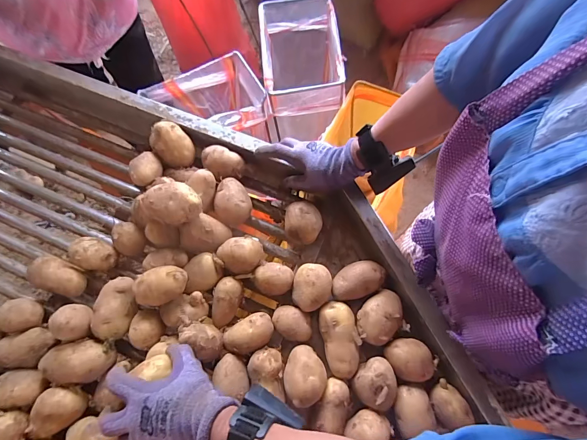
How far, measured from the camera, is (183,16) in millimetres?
1152

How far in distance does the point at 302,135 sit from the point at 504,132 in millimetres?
956

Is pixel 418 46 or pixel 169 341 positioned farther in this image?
pixel 418 46

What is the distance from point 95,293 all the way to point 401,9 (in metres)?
1.524

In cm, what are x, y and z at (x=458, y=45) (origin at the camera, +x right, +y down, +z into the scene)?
(16.5, -17.3, 33.7)

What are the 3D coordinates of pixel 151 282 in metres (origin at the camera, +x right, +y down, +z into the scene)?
(-0.188, 0.082, 0.437)

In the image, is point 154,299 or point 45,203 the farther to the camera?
point 45,203

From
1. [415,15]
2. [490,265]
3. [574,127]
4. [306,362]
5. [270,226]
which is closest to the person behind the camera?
[574,127]

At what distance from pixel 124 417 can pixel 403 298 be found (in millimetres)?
367

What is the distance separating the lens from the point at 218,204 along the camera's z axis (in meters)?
0.511

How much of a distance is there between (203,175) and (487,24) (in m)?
0.391

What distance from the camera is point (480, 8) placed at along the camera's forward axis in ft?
4.173

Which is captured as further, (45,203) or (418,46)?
(418,46)

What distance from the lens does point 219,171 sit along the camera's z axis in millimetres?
534

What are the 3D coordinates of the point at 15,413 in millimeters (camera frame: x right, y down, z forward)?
(-348, 243, 412)

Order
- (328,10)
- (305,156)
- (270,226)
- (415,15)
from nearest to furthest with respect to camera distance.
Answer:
(305,156)
(270,226)
(328,10)
(415,15)

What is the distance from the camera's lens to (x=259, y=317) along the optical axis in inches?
17.63

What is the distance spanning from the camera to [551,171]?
0.180 m

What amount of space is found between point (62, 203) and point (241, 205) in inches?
12.45

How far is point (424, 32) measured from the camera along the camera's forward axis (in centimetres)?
142.4

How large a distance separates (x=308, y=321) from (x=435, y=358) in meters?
0.176

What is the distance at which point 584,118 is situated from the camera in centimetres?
17.3

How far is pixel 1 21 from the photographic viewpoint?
74.7cm
